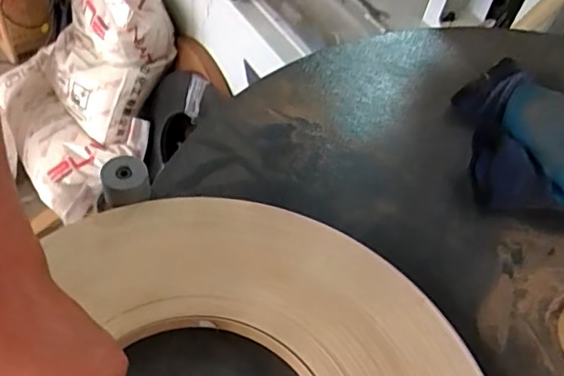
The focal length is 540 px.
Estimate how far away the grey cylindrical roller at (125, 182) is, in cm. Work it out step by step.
Edges: (124, 155), (124, 206)
Physical size ≈ 4.3 cm
Size in the image = 206 - 155 = 51 px
Depth = focal length · physical size / size in the image = 540 · 4.3 / 51 = 45.5 cm
